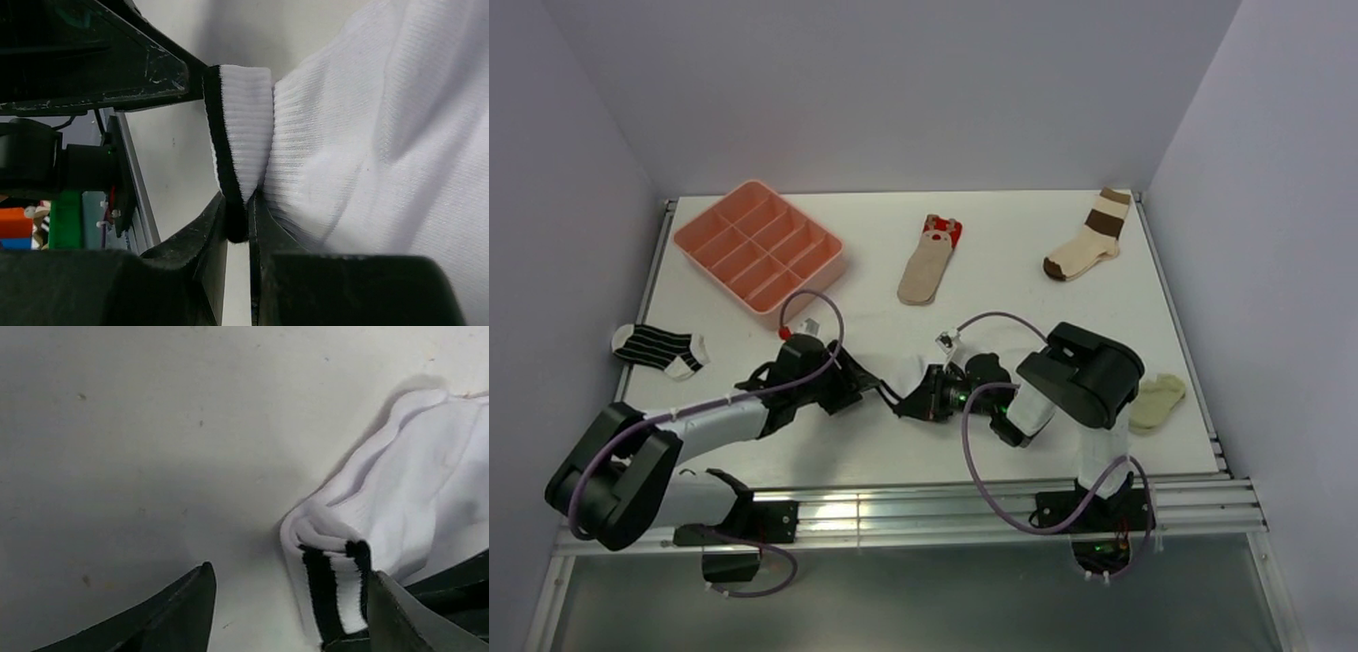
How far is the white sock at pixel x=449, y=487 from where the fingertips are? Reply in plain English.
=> 14.7 cm.
